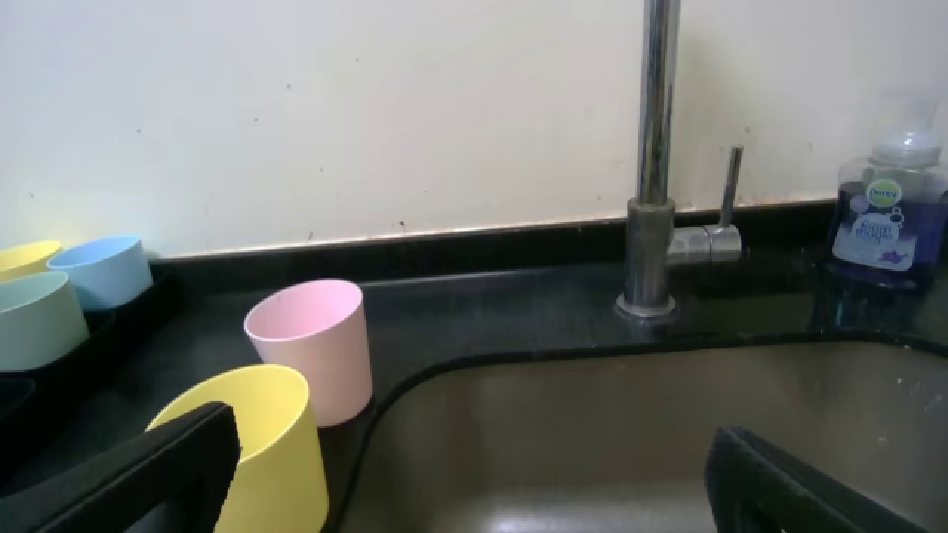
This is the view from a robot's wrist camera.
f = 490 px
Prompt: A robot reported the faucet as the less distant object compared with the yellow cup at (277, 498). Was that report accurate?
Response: No.

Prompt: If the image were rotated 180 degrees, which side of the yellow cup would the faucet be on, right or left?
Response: Left.

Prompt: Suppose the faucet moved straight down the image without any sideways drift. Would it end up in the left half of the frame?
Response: No.

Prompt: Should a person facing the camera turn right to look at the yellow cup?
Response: Yes.

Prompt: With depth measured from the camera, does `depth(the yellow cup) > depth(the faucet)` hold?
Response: No.

